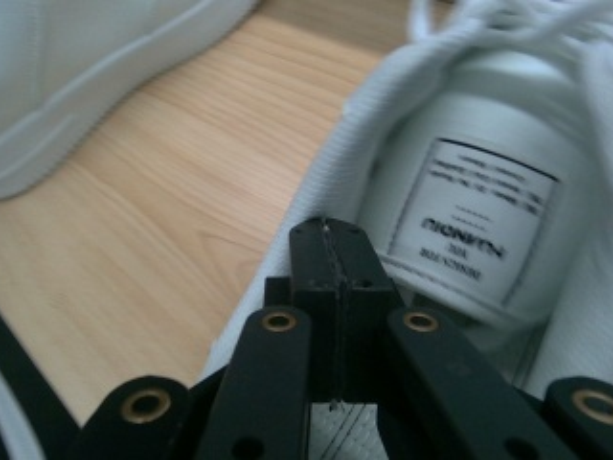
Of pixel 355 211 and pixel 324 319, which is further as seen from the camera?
pixel 355 211

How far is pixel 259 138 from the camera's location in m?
0.237

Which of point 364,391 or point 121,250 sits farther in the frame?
point 121,250

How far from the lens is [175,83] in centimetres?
27.7

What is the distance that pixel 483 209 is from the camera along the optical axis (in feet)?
0.420

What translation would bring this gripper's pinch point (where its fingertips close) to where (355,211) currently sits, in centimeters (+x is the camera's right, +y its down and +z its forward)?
(1.2, -1.2, 2.1)

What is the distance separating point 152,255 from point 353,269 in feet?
0.519

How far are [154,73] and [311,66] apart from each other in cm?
11.0

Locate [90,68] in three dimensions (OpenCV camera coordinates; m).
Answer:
(-0.131, -0.098, 0.246)

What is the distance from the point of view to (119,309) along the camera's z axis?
20.4cm

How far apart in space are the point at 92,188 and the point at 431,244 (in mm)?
213

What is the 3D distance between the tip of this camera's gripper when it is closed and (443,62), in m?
0.064

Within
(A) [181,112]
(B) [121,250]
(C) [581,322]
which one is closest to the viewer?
(C) [581,322]

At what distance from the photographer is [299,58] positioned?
0.262 meters

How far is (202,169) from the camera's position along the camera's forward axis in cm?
23.6

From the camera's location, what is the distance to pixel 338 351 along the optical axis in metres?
0.078

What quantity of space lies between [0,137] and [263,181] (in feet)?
0.506

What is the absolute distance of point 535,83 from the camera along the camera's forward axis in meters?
0.112

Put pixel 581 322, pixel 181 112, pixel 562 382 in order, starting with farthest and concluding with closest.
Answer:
pixel 181 112 → pixel 581 322 → pixel 562 382

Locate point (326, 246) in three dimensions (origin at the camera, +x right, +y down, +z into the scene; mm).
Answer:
(5, 4, 97)

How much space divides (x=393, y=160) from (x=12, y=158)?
0.232 m

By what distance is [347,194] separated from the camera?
0.412ft

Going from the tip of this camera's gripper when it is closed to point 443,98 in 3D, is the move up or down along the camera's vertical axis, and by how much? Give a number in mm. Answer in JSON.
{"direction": "up", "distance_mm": 46}

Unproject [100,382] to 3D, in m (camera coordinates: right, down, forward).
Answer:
(-0.095, 0.071, 0.188)

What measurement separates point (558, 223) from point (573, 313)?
0.022 metres

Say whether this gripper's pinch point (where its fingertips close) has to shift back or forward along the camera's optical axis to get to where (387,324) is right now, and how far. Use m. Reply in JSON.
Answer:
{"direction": "back", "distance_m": 0.042}

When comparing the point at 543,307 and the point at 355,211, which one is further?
the point at 355,211
